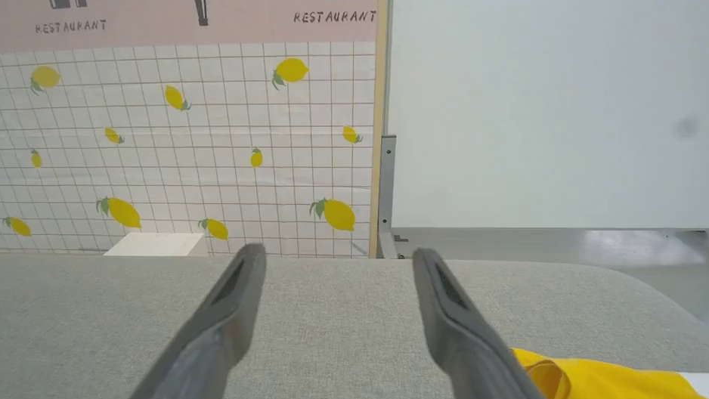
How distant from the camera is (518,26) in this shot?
3.243 feet

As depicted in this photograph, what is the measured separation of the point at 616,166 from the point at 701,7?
0.428 metres

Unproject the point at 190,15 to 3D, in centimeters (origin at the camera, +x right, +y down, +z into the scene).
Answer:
(-35.1, -39.5, 79.8)

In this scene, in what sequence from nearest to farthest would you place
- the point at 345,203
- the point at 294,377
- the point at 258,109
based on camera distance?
the point at 294,377, the point at 258,109, the point at 345,203

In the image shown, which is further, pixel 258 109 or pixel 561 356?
pixel 258 109

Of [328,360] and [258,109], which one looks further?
[258,109]

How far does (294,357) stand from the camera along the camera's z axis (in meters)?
0.308

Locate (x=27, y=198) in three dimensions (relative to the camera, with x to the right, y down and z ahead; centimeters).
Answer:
(-90.1, -0.6, 95.8)

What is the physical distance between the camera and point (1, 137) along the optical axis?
89.1 cm

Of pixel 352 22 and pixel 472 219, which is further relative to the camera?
pixel 472 219

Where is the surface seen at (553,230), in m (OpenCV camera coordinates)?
(0.634, 0.102, 1.238)

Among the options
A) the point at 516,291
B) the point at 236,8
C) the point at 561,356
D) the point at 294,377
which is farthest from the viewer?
the point at 236,8

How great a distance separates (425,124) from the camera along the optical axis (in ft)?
3.516

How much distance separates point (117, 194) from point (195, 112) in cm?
32.9

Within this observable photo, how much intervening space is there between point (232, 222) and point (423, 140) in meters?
0.577

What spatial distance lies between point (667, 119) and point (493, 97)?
19.07 inches

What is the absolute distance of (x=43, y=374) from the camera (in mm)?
276

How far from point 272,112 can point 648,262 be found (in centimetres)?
118.8

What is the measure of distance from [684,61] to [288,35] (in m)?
1.017

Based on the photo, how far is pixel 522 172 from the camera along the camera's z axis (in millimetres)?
1131

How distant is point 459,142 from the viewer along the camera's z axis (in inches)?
43.09

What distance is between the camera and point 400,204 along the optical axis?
1.162 m

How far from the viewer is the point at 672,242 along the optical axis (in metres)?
1.275
